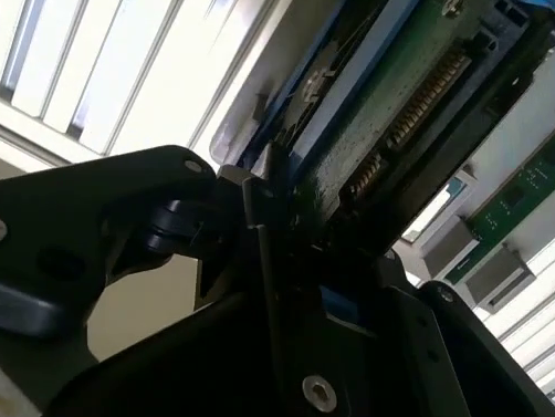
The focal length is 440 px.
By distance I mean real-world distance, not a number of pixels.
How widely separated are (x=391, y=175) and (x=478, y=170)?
168mm

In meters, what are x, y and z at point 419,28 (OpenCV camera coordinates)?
(0.033, -0.042, 0.101)

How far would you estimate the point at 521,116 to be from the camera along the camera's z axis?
0.228m

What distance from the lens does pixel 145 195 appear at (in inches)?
3.56

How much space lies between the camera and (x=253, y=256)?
88 millimetres

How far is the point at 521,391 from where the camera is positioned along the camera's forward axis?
8.6 centimetres

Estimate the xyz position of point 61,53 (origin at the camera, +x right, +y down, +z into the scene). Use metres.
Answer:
(-0.115, -0.082, 0.232)

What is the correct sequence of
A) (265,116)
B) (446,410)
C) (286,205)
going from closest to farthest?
(446,410) → (286,205) → (265,116)

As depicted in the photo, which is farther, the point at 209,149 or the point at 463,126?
the point at 209,149

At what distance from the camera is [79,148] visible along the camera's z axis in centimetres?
25.8

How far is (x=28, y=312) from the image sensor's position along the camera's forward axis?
0.201 feet

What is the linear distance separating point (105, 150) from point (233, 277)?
196 mm

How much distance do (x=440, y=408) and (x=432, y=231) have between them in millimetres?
199

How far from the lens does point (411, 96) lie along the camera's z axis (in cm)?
9.5

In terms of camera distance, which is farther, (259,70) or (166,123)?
(166,123)

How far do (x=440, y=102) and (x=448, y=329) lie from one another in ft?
0.173

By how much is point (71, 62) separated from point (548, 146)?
0.262 metres

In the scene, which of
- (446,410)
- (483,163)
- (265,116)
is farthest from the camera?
(483,163)

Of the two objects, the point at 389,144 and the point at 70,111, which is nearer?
the point at 389,144

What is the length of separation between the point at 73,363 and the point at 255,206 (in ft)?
0.173

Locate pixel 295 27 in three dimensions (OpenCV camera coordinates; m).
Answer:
(0.009, -0.087, 0.207)

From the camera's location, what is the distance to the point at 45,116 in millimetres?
250

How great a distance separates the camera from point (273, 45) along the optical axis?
218 millimetres
